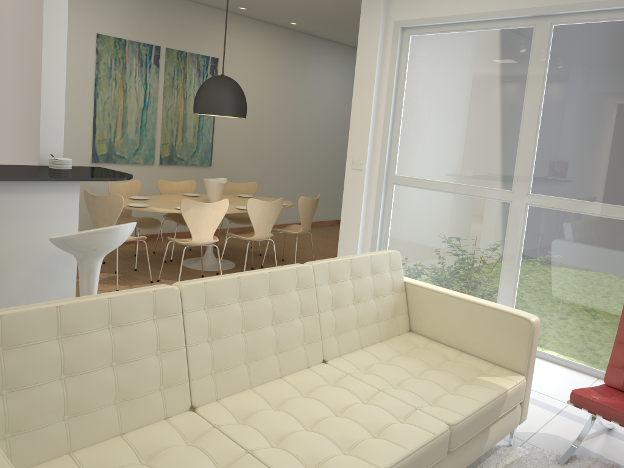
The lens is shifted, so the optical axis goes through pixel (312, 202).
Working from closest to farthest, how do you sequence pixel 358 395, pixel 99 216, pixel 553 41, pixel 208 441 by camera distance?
pixel 208 441, pixel 358 395, pixel 553 41, pixel 99 216

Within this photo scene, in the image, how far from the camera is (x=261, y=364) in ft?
7.99

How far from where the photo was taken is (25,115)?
381 cm

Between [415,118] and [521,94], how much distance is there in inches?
38.9

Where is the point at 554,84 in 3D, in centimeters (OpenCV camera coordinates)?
(186, -90, 414)

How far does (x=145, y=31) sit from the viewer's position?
6.70 meters

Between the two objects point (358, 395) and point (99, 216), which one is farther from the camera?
point (99, 216)

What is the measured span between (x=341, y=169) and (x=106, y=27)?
4750 millimetres

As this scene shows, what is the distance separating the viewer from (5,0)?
13.2 ft

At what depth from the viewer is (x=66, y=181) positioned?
3192mm

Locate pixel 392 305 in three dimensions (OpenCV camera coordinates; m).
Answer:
(0.47, 0.61, 3.19)

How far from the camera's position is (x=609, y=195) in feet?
12.8

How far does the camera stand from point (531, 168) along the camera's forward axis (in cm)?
427

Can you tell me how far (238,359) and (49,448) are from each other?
0.81 metres

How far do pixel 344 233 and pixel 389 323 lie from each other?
2.32 m

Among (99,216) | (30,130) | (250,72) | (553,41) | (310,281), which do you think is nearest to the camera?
(310,281)

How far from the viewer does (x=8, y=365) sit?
1.71 meters

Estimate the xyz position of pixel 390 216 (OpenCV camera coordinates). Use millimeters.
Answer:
(758, 140, 5220)

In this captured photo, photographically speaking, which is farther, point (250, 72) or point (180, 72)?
point (250, 72)

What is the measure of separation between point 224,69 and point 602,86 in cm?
510

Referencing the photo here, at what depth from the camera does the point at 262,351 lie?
2451mm

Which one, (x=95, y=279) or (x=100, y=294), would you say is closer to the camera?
(x=100, y=294)

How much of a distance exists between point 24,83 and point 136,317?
8.43ft
